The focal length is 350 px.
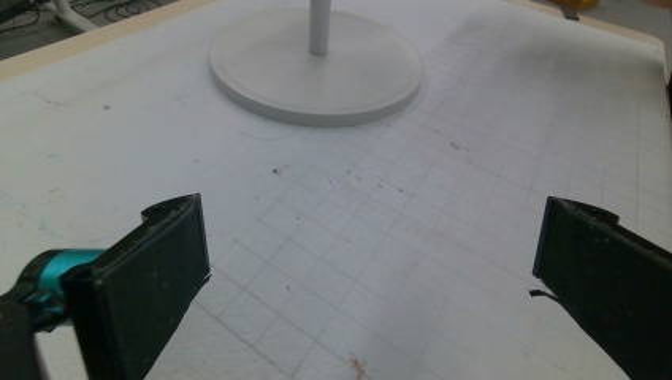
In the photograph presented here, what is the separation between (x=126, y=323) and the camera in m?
0.06

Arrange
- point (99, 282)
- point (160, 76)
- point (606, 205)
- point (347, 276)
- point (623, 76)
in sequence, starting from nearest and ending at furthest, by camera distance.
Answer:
1. point (99, 282)
2. point (347, 276)
3. point (606, 205)
4. point (160, 76)
5. point (623, 76)

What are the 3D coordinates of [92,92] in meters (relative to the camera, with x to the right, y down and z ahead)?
(-0.205, -0.082, 0.286)

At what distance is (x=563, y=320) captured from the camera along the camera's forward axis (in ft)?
0.62

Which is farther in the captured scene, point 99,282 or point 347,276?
point 347,276

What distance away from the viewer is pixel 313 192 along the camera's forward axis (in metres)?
0.23

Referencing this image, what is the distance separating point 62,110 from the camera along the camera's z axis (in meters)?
0.27

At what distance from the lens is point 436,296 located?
192 millimetres

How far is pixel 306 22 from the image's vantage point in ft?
1.26

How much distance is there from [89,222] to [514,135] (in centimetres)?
32.5

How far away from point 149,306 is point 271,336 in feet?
0.38

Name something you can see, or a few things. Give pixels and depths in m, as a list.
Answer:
- white stand (314, 72): 0.318 m

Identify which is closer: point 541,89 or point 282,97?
point 282,97

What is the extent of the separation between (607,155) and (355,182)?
8.90 inches

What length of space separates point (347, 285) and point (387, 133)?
0.14m

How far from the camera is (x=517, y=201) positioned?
24.7cm

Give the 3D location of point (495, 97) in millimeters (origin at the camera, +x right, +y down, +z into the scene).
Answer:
(158, -92, 340)

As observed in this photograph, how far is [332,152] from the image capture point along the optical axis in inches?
10.36
